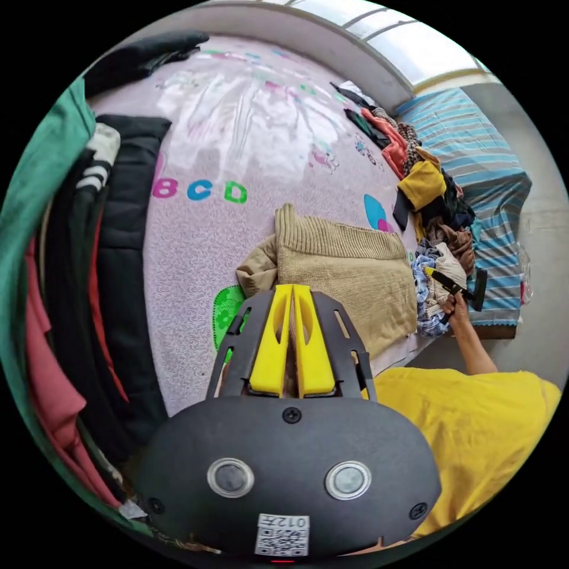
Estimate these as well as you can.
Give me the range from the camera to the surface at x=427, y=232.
Around 0.677 m.
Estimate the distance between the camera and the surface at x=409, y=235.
Roughly 0.584 m from the viewpoint.
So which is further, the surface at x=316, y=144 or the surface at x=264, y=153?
The surface at x=316, y=144 is further away.
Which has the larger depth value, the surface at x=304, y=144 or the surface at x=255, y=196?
The surface at x=304, y=144, it's more distant.
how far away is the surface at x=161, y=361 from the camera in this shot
About 0.185 m.
